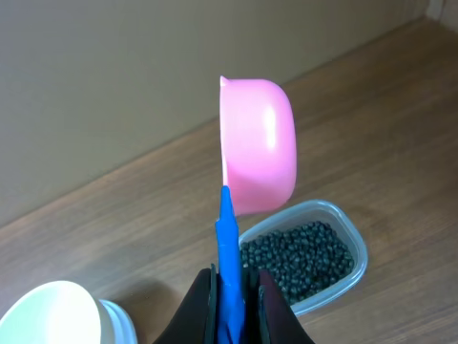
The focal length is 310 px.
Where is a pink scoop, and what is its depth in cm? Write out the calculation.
Pixel: (256, 116)
Endpoints: (254, 79), (262, 211)
Apparent size = √((262 - 254)² + (211 - 79)²) = 132 px
Real size ≈ 6.2 cm
Distance from the camera = focal length · real size / apparent size = 310 · 6.2 / 132 = 14.6 cm
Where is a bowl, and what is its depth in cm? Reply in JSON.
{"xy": [313, 210], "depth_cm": 41.1}
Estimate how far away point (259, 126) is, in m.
0.13
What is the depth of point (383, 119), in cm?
53.5
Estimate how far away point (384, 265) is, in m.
0.41
